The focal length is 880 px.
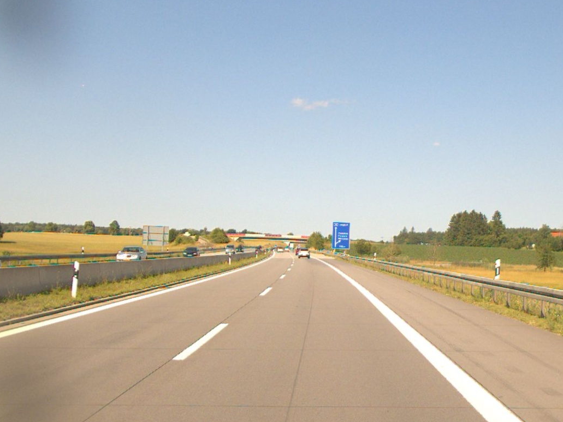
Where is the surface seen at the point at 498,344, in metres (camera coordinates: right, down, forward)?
(3.60, 2.10, 14.35)

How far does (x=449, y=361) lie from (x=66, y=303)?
1383cm

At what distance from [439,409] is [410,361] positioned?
143 inches

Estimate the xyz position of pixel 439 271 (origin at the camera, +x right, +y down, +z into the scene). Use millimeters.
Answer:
(6832, 2500, 37656)

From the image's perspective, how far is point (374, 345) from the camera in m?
14.0

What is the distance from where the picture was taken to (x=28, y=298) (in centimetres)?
2335

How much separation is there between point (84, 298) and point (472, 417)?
62.3 ft

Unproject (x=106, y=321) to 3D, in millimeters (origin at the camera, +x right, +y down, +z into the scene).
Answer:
(-3686, 2229, 18866)

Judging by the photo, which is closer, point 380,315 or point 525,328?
point 525,328

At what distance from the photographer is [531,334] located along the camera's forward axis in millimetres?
15985

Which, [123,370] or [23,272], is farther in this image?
[23,272]

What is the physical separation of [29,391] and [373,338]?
7170 mm

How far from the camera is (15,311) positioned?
2010cm

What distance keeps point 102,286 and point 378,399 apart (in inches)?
895

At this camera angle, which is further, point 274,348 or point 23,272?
point 23,272

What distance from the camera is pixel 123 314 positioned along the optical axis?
20748 millimetres

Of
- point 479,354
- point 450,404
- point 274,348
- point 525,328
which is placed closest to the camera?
point 450,404

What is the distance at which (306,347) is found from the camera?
545 inches

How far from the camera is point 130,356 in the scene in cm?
1274

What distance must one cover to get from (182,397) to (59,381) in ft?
6.18

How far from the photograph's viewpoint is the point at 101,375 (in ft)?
35.3

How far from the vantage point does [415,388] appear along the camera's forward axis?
31.8ft

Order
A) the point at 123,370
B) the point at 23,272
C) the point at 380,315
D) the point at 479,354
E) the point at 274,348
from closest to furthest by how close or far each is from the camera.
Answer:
the point at 123,370 → the point at 479,354 → the point at 274,348 → the point at 380,315 → the point at 23,272
